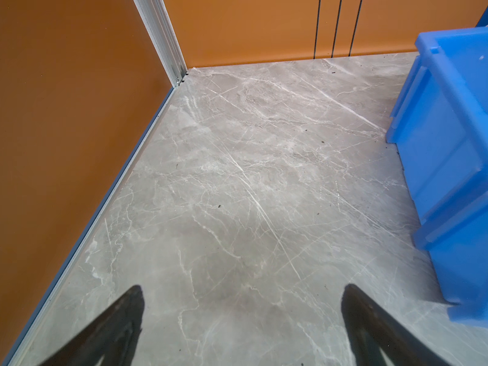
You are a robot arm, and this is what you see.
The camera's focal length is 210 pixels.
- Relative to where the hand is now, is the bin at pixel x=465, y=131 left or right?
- right
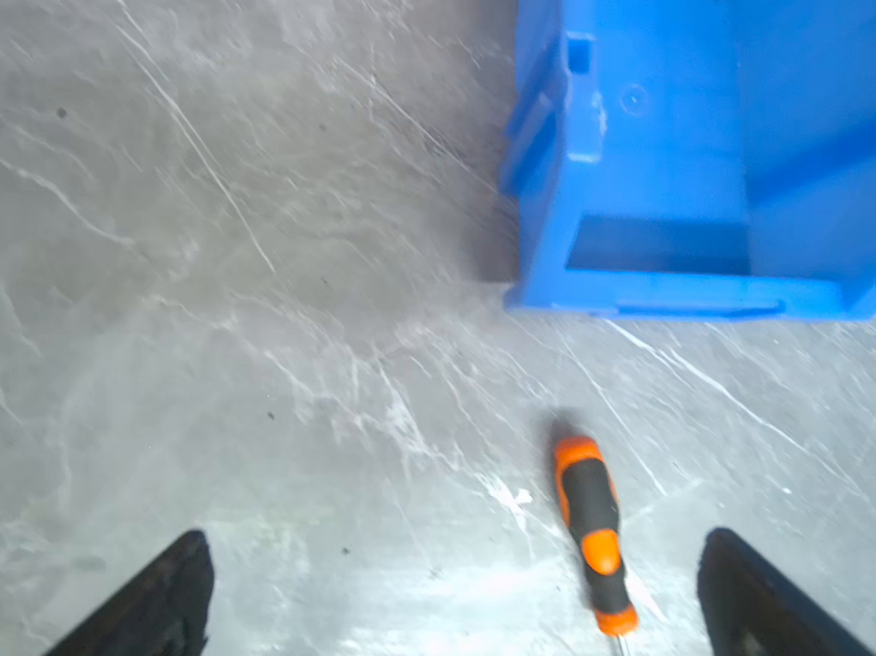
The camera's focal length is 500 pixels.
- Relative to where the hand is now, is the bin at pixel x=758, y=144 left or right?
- right
